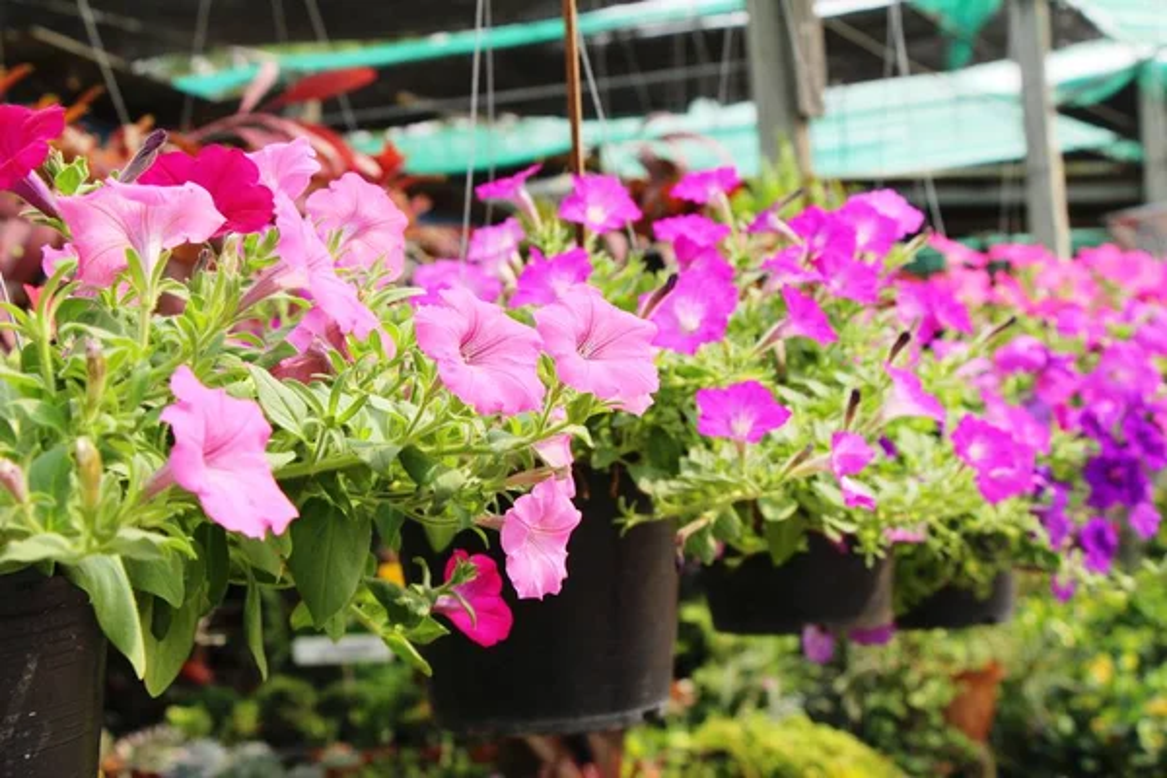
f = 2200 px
which of the magenta petunia flower located at <222, 459> and the green leaf located at <327, 557> does the camera see from farther away

The green leaf

does the camera sit more than 3000 mm from the black plastic hanging pot located at <568, 631>

No

Tell which is farther away: the white-pink flower located at <539, 539> or the flower bud located at <88, 471>.

The white-pink flower

